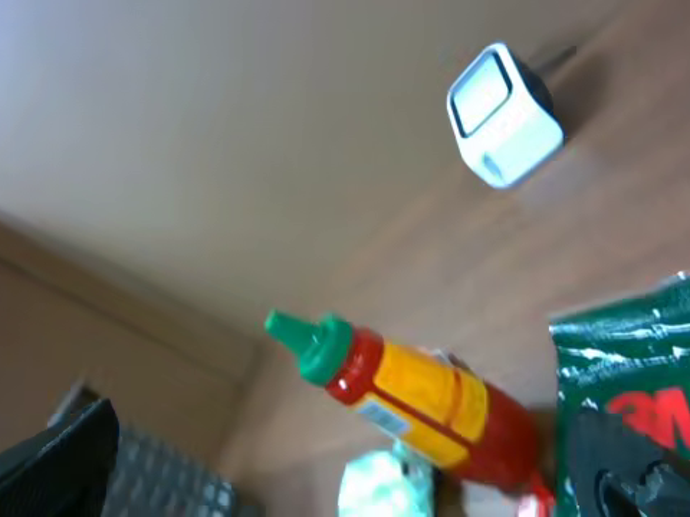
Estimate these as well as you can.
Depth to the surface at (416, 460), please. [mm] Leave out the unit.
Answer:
338
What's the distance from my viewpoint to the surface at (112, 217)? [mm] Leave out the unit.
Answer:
915
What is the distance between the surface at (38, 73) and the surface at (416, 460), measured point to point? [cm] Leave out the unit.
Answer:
77.1
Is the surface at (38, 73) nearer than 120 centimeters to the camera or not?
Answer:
yes
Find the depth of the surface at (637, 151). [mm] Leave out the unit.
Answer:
348
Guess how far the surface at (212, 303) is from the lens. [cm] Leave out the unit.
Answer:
105.3
